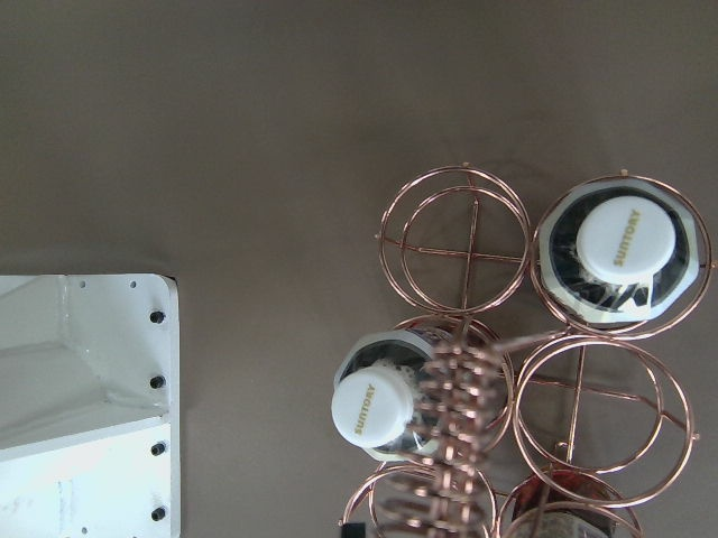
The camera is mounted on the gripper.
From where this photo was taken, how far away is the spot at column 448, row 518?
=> Approximately 26.4 cm.
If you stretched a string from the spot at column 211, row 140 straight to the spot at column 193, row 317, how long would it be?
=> Approximately 16.7 cm.
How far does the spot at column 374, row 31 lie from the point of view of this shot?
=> Approximately 43.9 cm.
